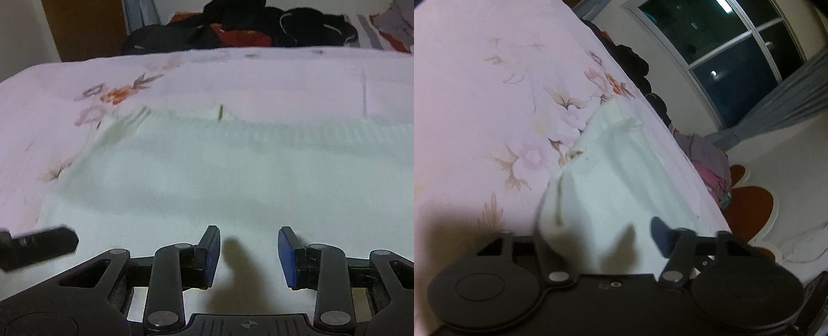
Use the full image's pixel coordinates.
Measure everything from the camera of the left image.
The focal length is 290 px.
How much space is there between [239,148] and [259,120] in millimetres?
45

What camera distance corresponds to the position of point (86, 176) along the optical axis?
0.28 metres

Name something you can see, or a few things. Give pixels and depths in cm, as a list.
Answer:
- pink floral bedsheet [33, 111]: 43.9 cm
- white knit garment [269, 182]: 22.1 cm

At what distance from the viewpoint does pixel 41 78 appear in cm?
56.6

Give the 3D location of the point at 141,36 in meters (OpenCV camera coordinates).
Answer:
(-0.278, -0.527, 1.077)

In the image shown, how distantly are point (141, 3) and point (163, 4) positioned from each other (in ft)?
0.54

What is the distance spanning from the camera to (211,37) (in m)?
1.05

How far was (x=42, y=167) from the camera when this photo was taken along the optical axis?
315 mm

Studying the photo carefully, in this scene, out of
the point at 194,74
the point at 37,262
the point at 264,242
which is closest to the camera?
the point at 37,262

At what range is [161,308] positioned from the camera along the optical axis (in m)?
0.06

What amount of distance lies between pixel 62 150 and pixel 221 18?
115.4cm

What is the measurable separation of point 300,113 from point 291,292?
0.619 feet

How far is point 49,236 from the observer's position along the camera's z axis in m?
0.15

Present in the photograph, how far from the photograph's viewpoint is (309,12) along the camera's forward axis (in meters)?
0.99

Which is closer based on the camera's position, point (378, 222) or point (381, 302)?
point (381, 302)

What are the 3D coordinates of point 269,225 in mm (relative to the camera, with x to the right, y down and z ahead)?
(42, 39, 194)

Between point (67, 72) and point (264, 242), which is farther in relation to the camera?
point (67, 72)

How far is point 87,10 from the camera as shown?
188.6 centimetres
